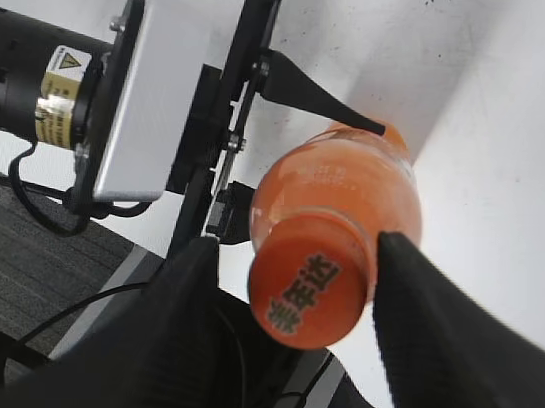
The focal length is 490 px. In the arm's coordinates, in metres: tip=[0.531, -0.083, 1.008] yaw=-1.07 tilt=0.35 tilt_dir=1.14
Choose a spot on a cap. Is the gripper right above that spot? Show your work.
Cap: pixel (309, 294)
Where the gripper would land: (298, 274)
Gap right in the image ≈ 0.005 m
Gap up in the image ≈ -0.001 m
Image right, in the arm's axes = (cos(yaw), sin(yaw)) = (cos(-1.07), sin(-1.07)) = (0.480, -0.877)
Image up, in the arm's axes = (-sin(yaw), cos(yaw)) = (0.877, 0.480)
Move = gap right × image right + gap up × image up = 0.005 × (0.480, -0.877) + (-0.001) × (0.877, 0.480) = (0.002, -0.005) m
New position = tip + move = (0.531, -0.083) + (0.002, -0.005) = (0.533, -0.088) m
Distance to move = √(0.002² + (-0.005)²) = 0.005 m
Lined up (within 0.02 m)? 0.005 < 0.02, so yes
